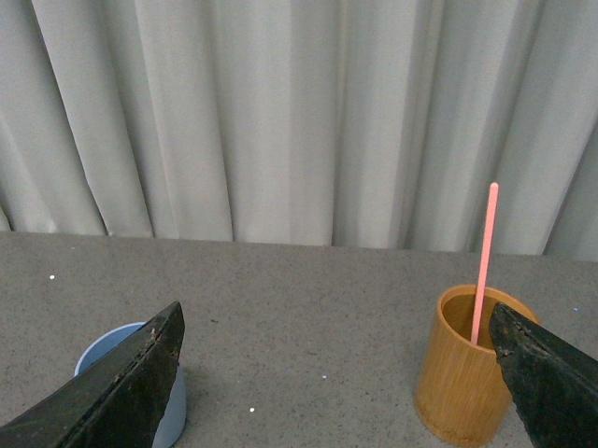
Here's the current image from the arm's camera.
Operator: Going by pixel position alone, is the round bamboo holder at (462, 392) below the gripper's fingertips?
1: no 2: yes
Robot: 2
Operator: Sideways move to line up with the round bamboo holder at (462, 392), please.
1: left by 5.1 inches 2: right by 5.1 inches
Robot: 2
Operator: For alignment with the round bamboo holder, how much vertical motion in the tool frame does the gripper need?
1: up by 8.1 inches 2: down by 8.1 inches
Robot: 2
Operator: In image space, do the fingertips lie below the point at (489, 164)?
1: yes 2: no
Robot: 1
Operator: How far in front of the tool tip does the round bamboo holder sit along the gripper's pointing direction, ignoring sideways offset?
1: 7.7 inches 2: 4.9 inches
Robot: 2
